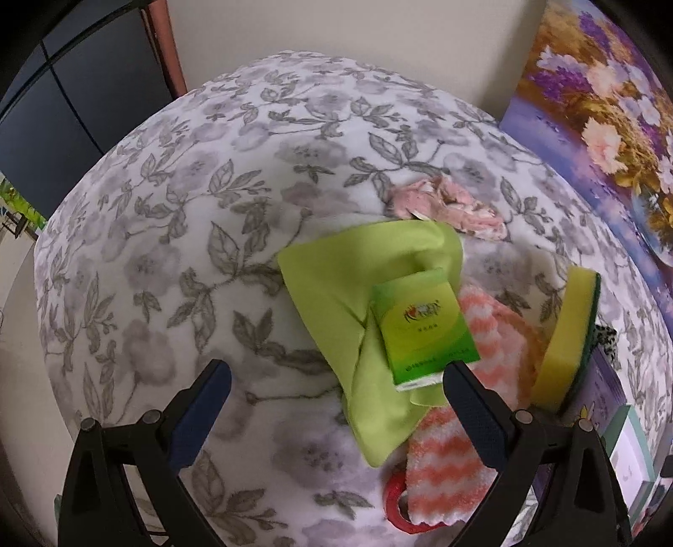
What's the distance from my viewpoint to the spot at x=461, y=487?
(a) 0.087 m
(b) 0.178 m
a
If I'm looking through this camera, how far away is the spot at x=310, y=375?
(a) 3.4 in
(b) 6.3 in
b
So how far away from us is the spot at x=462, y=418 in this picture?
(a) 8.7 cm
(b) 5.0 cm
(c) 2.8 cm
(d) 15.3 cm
a
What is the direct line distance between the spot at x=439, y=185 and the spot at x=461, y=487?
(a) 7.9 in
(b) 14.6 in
a
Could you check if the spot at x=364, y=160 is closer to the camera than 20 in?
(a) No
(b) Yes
b
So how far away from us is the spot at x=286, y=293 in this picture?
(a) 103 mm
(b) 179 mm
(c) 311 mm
b
